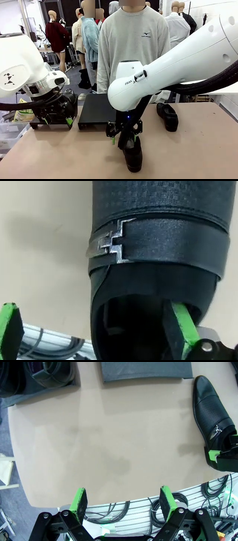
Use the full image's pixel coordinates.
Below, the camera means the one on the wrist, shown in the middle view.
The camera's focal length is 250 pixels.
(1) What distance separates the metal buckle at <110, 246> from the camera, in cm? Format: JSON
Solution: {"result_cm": 13.0}
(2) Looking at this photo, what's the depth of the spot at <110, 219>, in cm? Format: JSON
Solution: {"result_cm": 13.4}
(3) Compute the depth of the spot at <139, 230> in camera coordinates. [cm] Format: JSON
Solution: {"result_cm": 12.3}
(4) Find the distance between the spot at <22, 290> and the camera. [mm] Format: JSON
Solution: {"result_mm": 248}
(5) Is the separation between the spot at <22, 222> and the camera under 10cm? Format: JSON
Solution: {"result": false}
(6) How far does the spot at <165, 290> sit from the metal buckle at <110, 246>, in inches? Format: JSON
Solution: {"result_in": 1.4}
